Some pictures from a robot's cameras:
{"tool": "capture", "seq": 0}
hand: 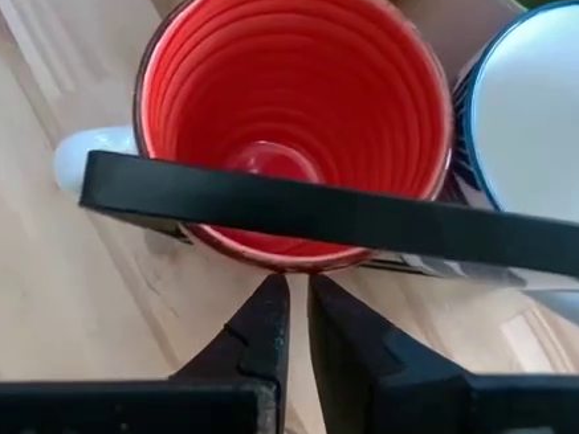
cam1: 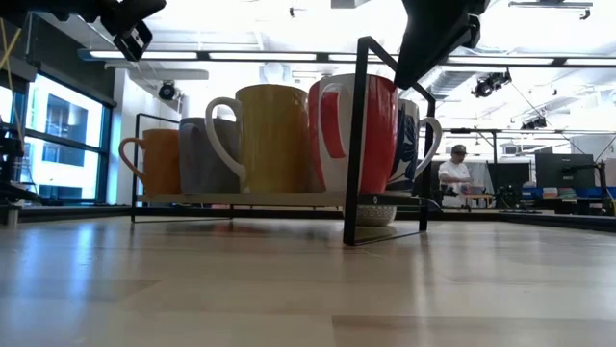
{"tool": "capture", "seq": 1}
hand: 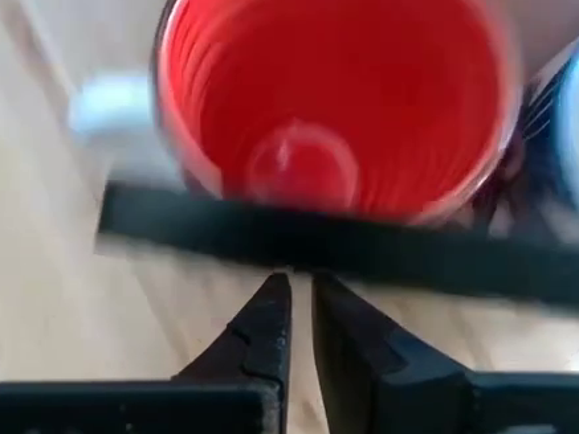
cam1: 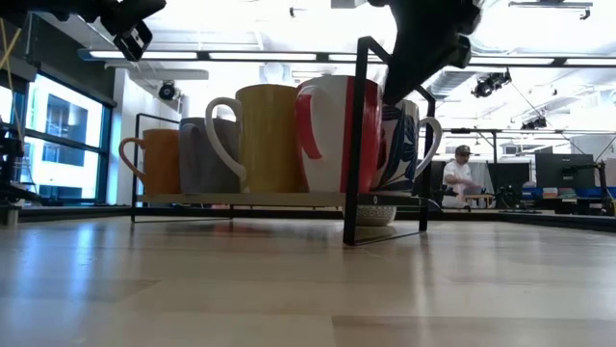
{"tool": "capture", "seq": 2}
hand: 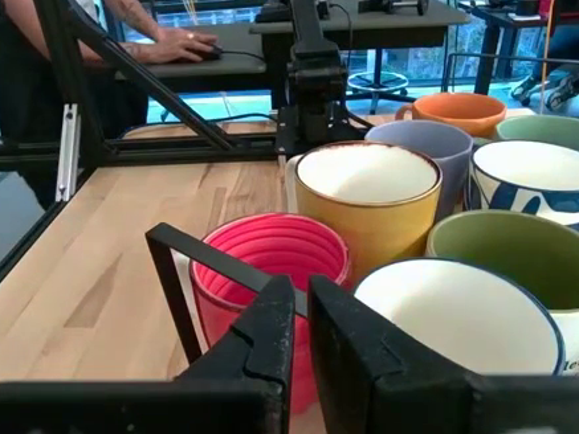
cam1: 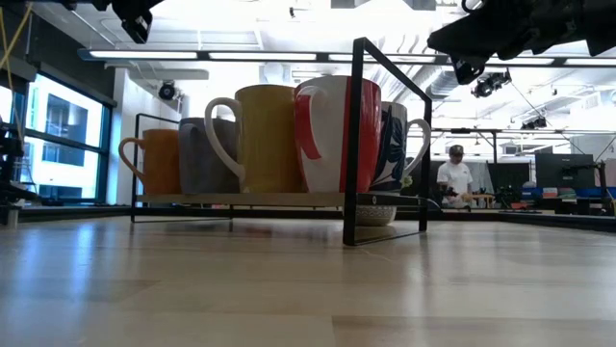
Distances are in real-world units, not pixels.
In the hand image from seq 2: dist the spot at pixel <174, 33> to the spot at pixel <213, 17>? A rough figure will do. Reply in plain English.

Straight-line distance, the spot at pixel <174, 33> to the spot at pixel <213, 17>: 199 cm.

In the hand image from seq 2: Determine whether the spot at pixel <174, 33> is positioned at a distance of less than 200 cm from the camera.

yep

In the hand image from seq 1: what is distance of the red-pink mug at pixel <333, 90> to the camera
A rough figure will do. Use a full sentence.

The range from the camera to the red-pink mug at pixel <333, 90> is 14 cm.

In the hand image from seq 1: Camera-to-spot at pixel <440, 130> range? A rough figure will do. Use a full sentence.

The spot at pixel <440, 130> lies at roughly 12 cm from the camera.

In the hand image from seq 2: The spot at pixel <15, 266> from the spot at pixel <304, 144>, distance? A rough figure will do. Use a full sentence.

The Euclidean distance from the spot at pixel <15, 266> to the spot at pixel <304, 144> measures 43 cm.

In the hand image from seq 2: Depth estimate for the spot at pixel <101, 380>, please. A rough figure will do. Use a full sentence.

Looking through the camera, the spot at pixel <101, 380> is about 34 cm away.

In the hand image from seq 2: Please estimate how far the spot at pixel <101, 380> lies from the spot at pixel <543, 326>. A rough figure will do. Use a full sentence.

The spot at pixel <101, 380> and the spot at pixel <543, 326> sit about 32 cm from each other.

